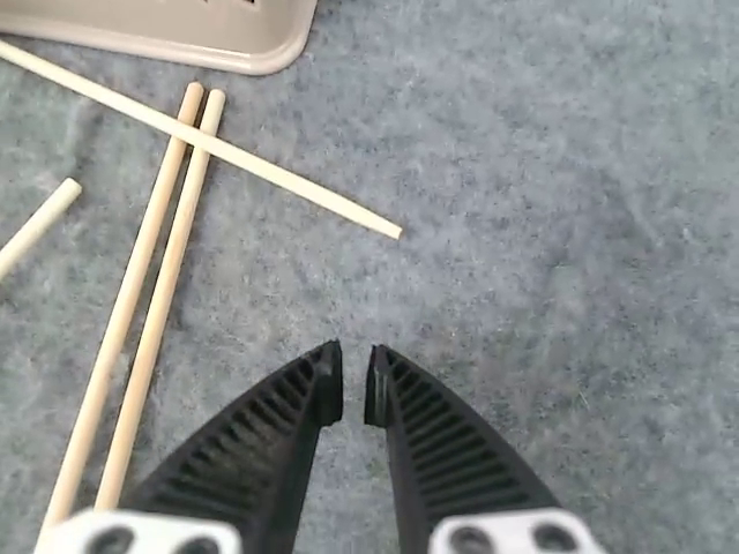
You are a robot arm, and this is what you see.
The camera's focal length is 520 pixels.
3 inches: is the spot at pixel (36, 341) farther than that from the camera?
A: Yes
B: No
A
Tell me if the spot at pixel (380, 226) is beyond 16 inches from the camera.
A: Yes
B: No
B
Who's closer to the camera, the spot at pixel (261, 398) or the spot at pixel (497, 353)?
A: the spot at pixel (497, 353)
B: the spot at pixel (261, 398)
B
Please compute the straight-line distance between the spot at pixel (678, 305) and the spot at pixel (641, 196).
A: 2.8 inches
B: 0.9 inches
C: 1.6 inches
C
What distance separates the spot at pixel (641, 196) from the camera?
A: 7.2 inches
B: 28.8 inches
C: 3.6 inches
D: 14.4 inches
A
